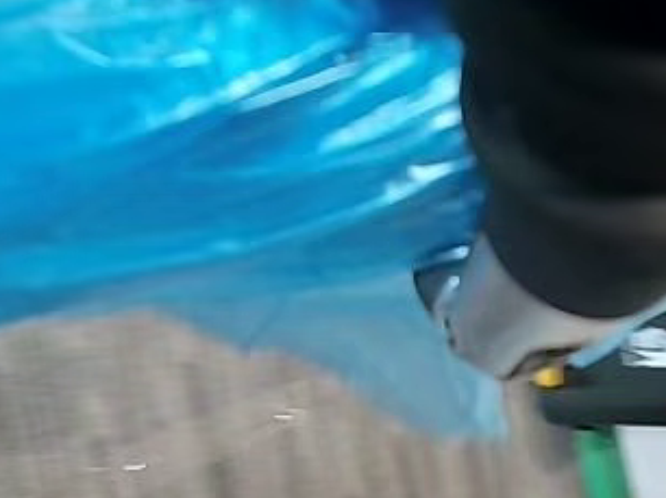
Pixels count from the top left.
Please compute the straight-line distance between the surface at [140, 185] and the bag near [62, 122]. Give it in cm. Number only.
1.6
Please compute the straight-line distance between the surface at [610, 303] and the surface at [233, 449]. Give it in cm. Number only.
83.5
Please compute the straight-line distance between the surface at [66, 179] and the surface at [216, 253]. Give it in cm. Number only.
3.0
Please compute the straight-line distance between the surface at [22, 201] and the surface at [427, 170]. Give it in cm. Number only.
7.0
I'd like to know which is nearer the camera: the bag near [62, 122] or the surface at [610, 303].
surface at [610, 303]
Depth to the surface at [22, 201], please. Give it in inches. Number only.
4.7
